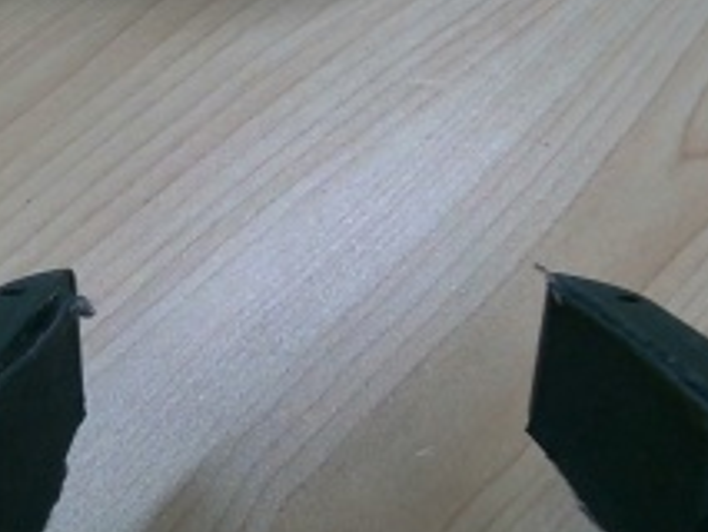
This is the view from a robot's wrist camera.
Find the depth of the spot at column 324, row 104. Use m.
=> It's 0.169 meters away.
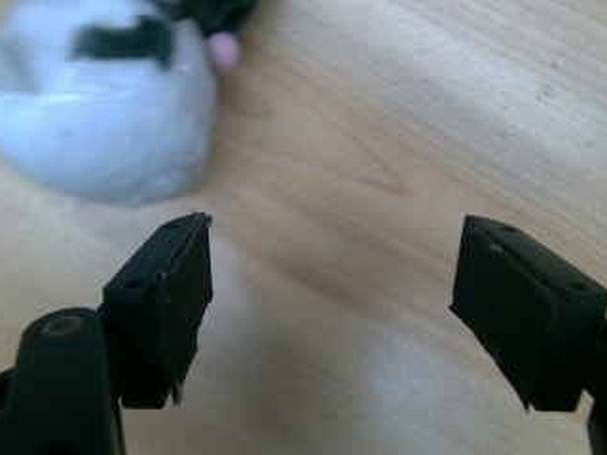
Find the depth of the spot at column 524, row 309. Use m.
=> It's 0.073 meters away.
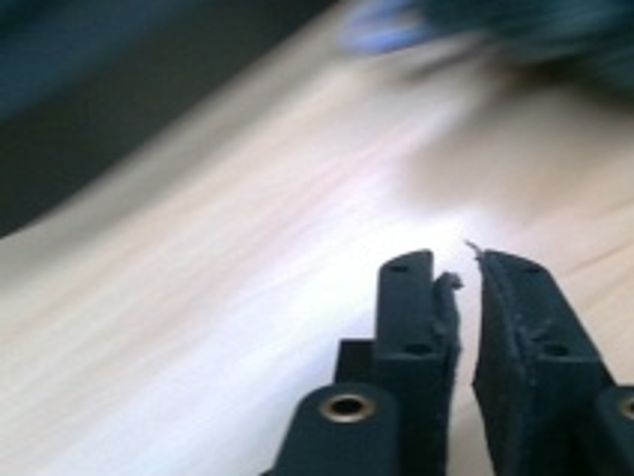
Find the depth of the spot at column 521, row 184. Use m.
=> It's 0.150 meters away.
